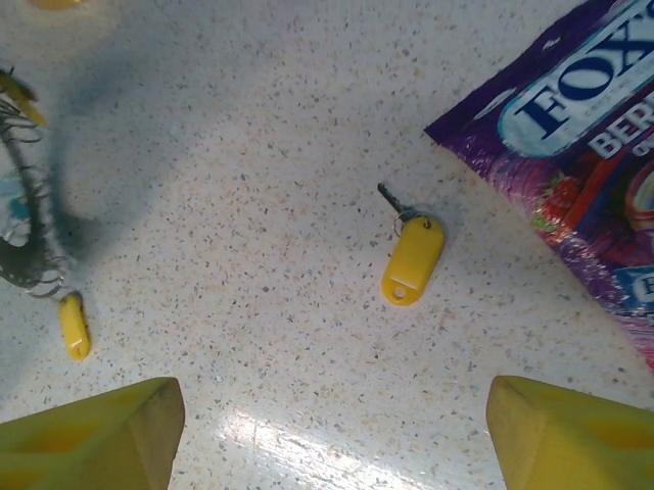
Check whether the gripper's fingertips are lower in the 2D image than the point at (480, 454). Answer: No.
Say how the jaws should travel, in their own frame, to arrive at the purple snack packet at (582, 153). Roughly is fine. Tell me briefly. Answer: Estimate: 11 cm to the right, 3 cm up and 10 cm forward.
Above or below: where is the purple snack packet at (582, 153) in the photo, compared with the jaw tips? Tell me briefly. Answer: In the photo, the purple snack packet at (582, 153) is above the jaw tips.
